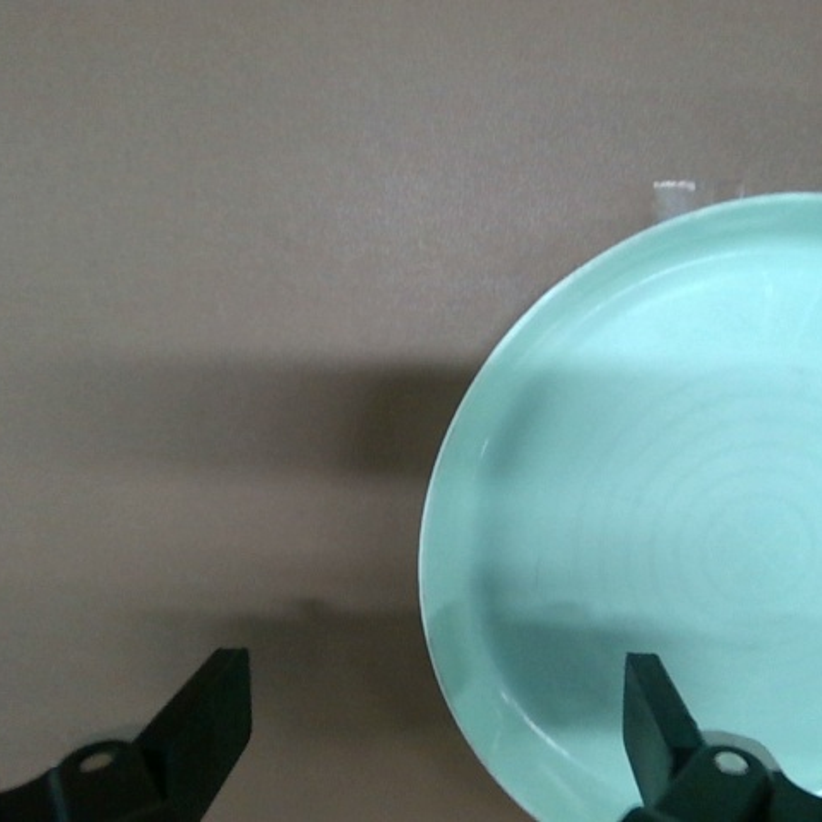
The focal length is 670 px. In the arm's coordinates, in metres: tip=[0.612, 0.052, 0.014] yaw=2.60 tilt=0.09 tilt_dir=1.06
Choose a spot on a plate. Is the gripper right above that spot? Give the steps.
Plate: at (735, 461)
Going straight down, the gripper lands at: (439, 655)
Error right in the image ≈ 0.080 m
Error up in the image ≈ 0.046 m
Image right, in the arm's axes = (cos(yaw), sin(yaw)) = (cos(2.60), sin(2.60)) = (-0.857, 0.516)
Image up, in the arm's axes = (-sin(yaw), cos(yaw)) = (-0.516, -0.857)
Move = error right * image right + error up * image up = 0.080 * (-0.857, 0.516) + 0.046 * (-0.516, -0.857) = (-0.092, 0.002) m
New position = tip + move = (0.612, 0.052) + (-0.092, 0.002) = (0.520, 0.054) m
Distance to move = sqrt((-0.092)^2 + 0.002^2) = 0.092 m
Lined up (within 0.02 m)? 0.092 >= 0.02, so no
